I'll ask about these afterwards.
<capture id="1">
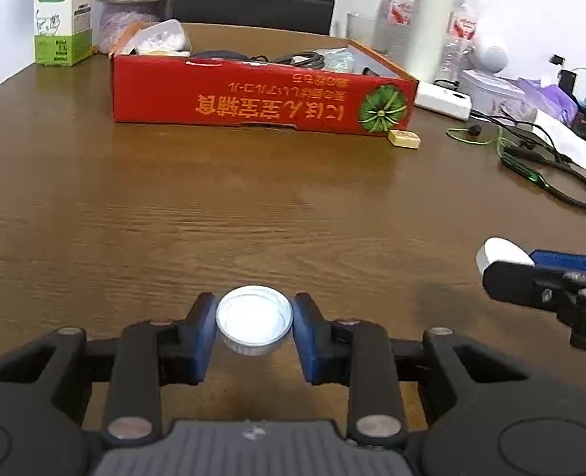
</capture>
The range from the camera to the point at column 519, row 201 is 40.9cm.
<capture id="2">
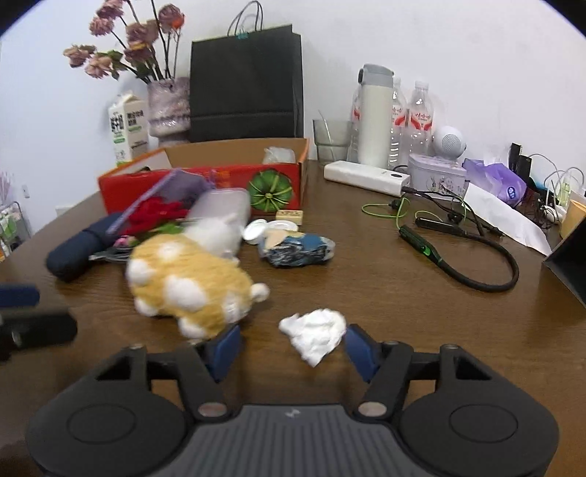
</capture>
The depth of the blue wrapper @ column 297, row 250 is 25.6cm.
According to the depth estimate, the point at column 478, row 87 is 44.9cm from the camera.
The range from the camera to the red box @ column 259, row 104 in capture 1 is 41.7cm.
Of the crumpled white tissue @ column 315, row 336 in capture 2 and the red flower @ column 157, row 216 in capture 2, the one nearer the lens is the crumpled white tissue.
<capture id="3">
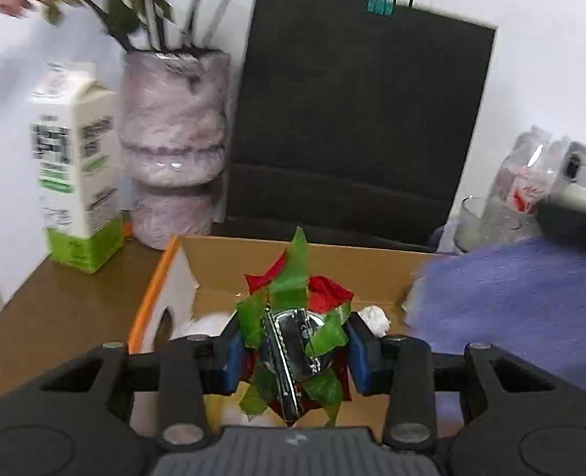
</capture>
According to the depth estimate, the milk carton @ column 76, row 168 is 34.6cm from the camera.
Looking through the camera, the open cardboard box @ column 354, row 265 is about 41.2cm away.
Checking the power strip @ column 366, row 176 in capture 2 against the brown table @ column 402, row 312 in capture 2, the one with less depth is the brown table.
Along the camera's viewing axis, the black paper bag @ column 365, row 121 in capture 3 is 38.6cm out.
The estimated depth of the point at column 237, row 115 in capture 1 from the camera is 42.1cm.
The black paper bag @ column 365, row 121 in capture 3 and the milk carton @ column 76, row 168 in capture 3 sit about 30.1cm from each other.
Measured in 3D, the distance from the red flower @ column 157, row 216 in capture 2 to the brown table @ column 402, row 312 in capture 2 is 21.5cm.
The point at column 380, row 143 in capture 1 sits 45.6cm from the camera.
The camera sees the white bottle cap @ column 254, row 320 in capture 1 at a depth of 14.4cm.
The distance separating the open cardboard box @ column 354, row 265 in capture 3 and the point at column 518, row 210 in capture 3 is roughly 26.8cm.
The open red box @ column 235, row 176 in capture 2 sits 33.1cm from the camera.
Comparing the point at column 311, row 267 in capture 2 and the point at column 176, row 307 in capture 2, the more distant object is the point at column 311, row 267 in capture 2.
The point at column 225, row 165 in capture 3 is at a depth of 44.8cm.
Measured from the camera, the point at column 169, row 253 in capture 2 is 18.1cm away.
